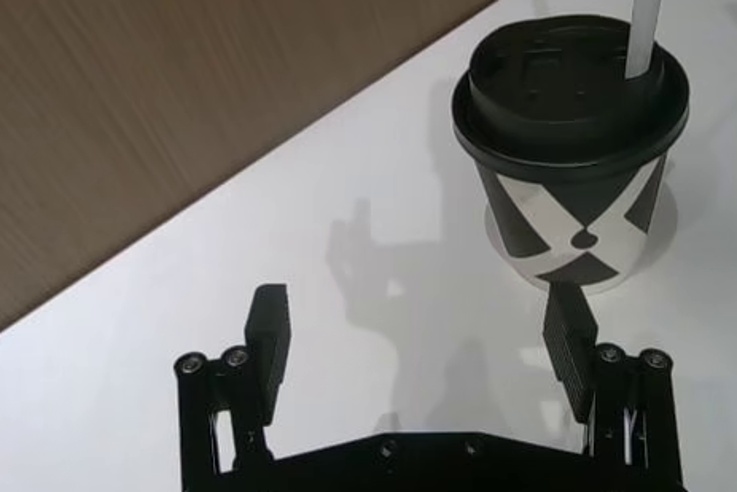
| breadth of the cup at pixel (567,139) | 8.4 cm |
